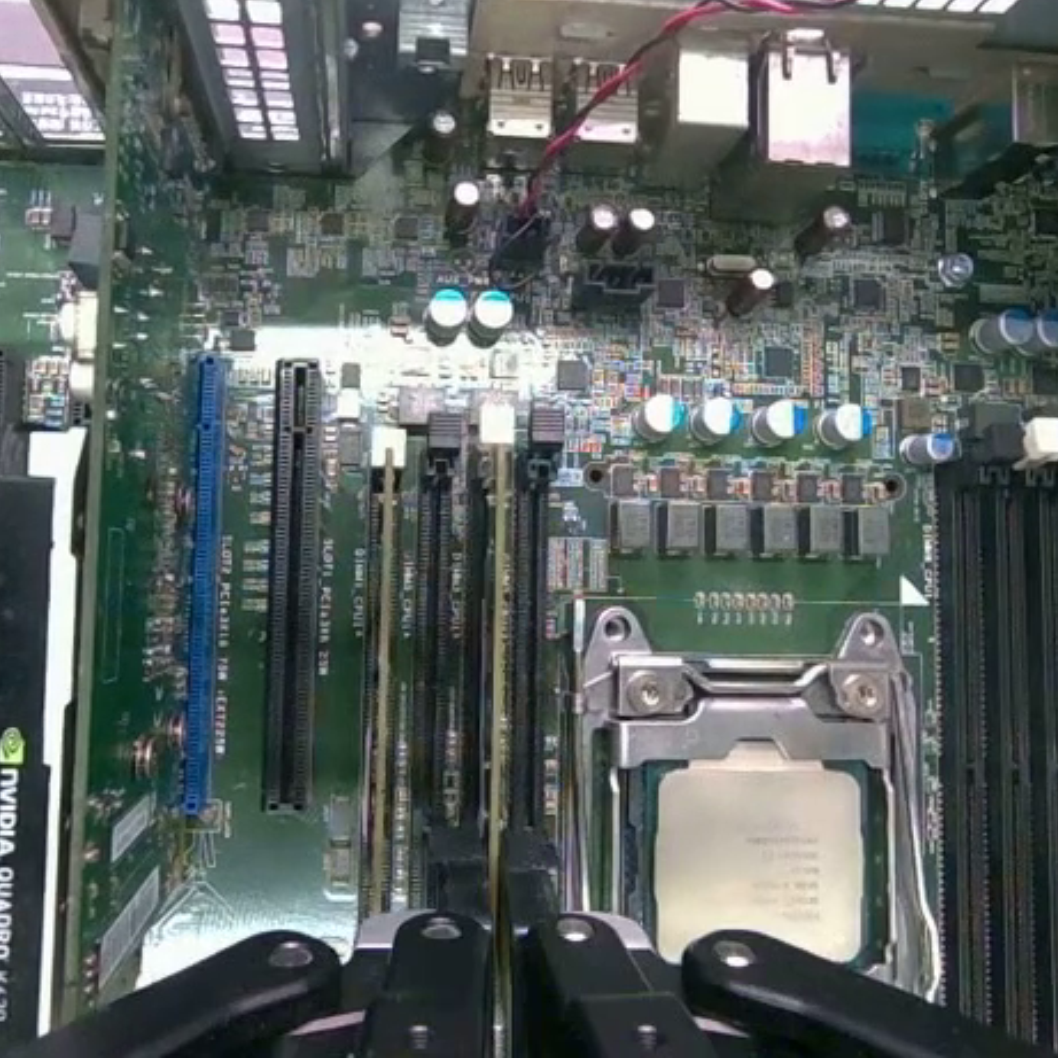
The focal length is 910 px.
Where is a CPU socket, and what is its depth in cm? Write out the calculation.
Pixel: (756, 818)
Edges: (571, 795), (924, 805)
Apparent span = sqrt((924 - 571)^2 + (805 - 795)^2) = 353 px
Actual span ≈ 7.5 cm
Depth = focal length * actual span / apparent span = 910 * 7.5 / 353 = 19.3 cm
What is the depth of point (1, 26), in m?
0.15
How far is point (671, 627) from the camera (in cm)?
19.2
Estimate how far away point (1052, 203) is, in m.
0.21
